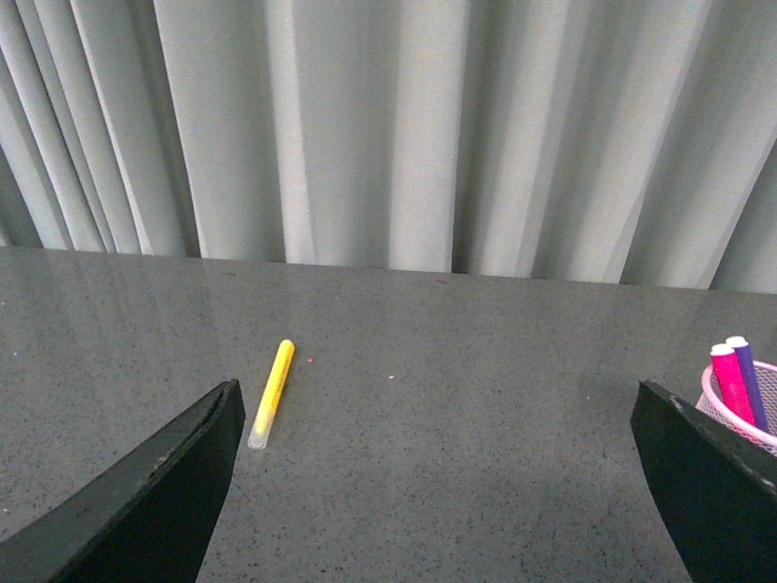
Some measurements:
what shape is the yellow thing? long thin cylinder
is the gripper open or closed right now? open
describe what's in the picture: A dark gripper is over a speckled dark gray surface with a yellow marker lying on it, a pink mesh basket holding a pink and a purple marker at the right, and a light gray curtain behind.
Tell me the sideways distance I'd have to cover to line up with the pink pen at [729, 380]. Give it in millimetres. Right by 240 millimeters.
